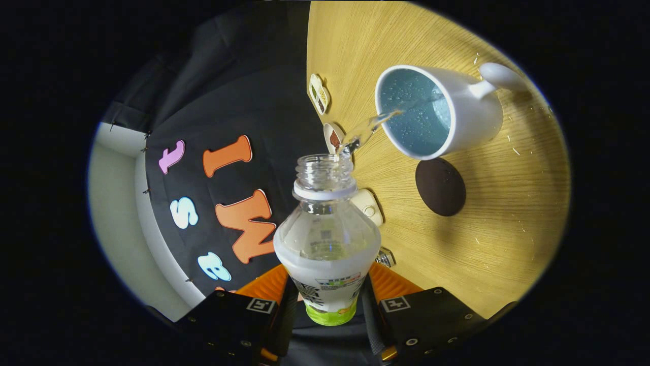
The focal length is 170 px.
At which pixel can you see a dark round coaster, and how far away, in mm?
(440, 186), 204 mm

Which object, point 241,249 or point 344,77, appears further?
point 241,249

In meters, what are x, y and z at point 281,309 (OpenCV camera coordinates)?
(-0.028, 0.079, 0.069)

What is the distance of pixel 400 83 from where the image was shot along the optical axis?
100 mm

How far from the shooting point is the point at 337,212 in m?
0.087

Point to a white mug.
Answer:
[439, 109]

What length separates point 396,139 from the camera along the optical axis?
12.6cm

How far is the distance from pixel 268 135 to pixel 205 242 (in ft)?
2.455

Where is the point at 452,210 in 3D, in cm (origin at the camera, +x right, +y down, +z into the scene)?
(17.9, 3.5, 19.2)

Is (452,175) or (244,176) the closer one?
(452,175)

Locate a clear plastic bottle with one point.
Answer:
(327, 238)

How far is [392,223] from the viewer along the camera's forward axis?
0.394m

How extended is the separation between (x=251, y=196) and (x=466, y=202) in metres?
0.773

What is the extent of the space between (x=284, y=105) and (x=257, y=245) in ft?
2.652

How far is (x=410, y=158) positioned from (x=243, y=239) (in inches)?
31.19

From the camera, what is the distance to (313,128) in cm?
74.1

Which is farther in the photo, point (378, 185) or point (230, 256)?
point (230, 256)

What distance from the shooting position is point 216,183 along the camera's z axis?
2.307ft

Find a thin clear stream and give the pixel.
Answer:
[365,131]

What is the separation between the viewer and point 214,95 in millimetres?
698

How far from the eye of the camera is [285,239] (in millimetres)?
87

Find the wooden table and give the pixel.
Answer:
(508, 203)
